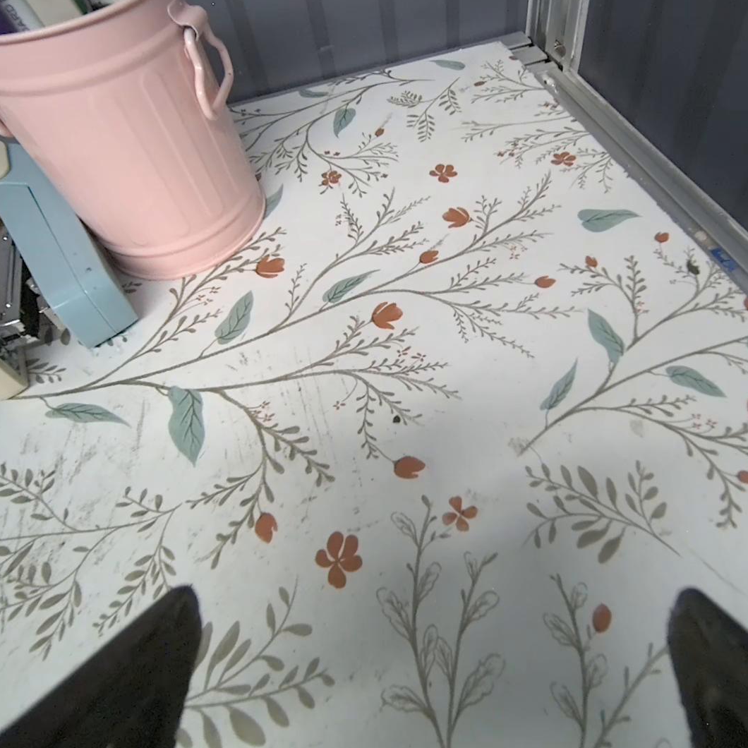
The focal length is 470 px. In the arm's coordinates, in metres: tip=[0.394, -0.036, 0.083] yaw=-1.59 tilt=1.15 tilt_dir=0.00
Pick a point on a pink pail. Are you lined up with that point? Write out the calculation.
Pink pail: at (127, 149)
Going straight down, the gripper lands at: (451, 666)
Error right in the picture ≈ -0.136 m
Error up in the picture ≈ 0.168 m
Picture right, in the arm's axes = (cos(yaw), sin(yaw)) = (cos(-1.59), sin(-1.59)) = (-0.019, -1.000)
Picture up, in the arm's axes = (-sin(yaw), cos(yaw)) = (1.000, -0.019)
Move = error right * picture right + error up * picture up = -0.136 * (-0.019, -1.000) + 0.168 * (1.000, -0.019) = (0.171, 0.133) m
New position = tip + move = (0.394, -0.036) + (0.171, 0.133) = (0.565, 0.097) m
Distance to move = sqrt(0.171^2 + 0.133^2) = 0.217 m
Lined up (within 0.02 m)? 0.217 >= 0.02, so no
